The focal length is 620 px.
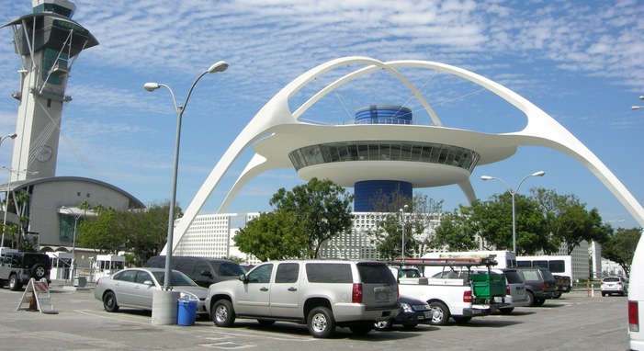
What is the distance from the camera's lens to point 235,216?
173 feet

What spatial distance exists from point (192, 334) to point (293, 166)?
182 feet

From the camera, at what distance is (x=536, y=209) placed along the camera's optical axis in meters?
53.0

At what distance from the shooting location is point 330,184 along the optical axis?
165 ft

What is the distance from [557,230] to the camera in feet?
210

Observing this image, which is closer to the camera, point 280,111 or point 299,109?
point 280,111

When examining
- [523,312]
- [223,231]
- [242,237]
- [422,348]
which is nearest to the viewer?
[422,348]

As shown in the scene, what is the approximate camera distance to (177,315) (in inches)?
674

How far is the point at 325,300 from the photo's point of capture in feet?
48.8

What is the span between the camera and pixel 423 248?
50531mm

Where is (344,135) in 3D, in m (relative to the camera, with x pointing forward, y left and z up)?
(54.66, -1.94, 3.52)

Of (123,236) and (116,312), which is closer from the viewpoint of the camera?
(116,312)

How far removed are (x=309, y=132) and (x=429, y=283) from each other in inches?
1410

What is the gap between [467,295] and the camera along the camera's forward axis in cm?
1827

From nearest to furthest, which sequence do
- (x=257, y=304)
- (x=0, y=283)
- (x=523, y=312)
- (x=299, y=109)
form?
(x=257, y=304) < (x=523, y=312) < (x=0, y=283) < (x=299, y=109)

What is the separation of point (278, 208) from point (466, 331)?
3186 cm

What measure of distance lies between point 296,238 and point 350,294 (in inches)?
1147

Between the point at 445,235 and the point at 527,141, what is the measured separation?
12.8 metres

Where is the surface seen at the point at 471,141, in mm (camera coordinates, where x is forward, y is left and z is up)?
(56750, -13700, 3068)

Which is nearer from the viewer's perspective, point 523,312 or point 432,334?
point 432,334

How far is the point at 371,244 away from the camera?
51.2 metres

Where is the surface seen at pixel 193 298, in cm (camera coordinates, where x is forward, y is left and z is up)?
(1845, 383, -365)

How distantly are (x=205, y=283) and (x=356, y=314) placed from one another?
981cm
